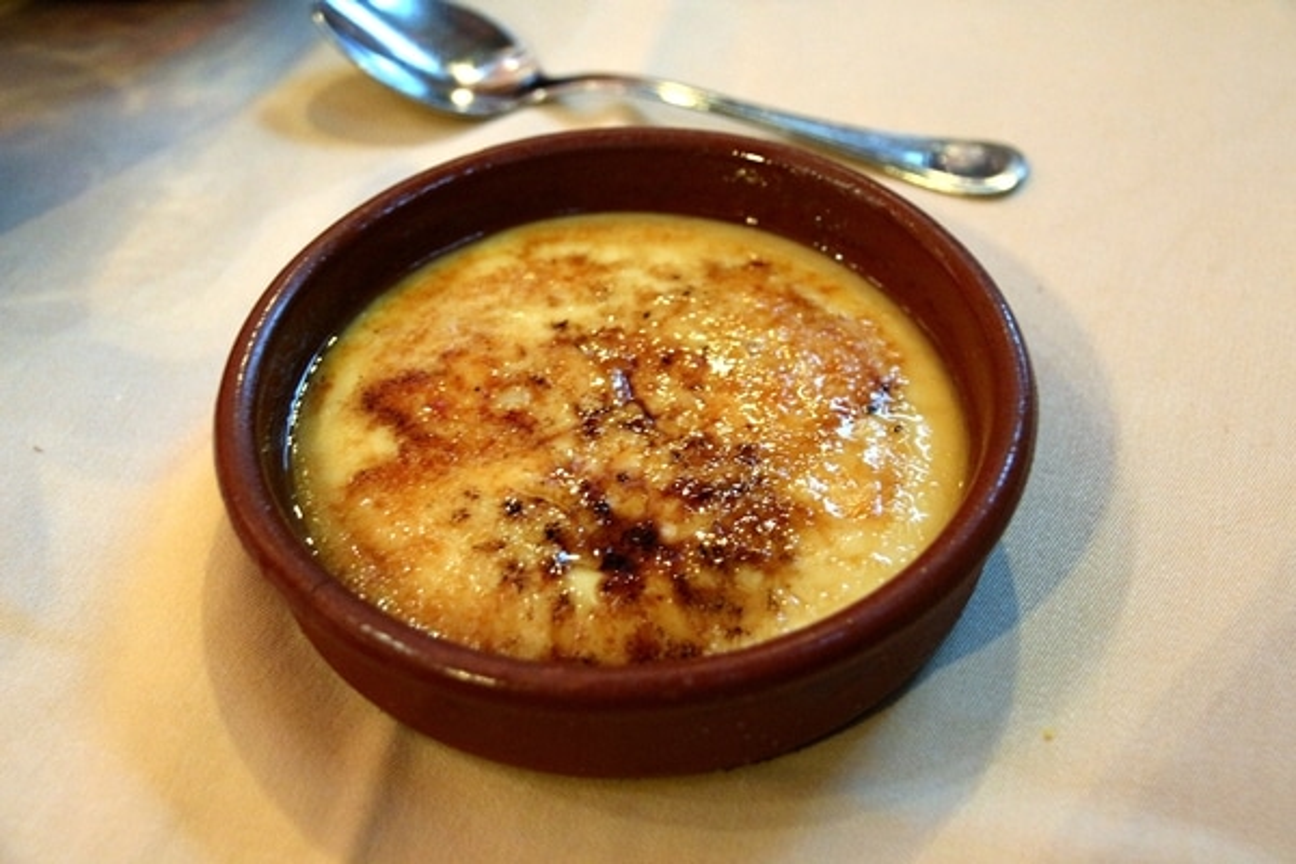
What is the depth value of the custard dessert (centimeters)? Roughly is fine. 29
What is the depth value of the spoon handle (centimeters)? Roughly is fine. 37
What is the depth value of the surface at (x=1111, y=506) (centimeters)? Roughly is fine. 30
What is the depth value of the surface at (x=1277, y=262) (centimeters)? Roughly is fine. 34
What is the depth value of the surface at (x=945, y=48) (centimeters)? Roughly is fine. 41
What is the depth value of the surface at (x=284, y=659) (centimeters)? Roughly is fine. 28
